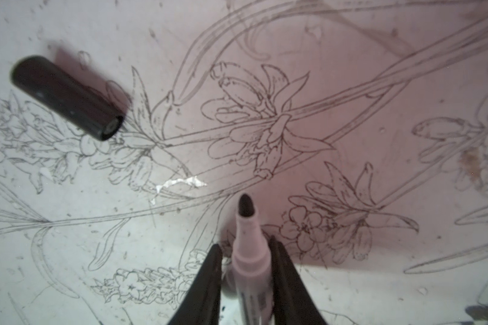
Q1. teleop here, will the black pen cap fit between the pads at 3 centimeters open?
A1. yes

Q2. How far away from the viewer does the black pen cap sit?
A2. around 7.3 centimeters

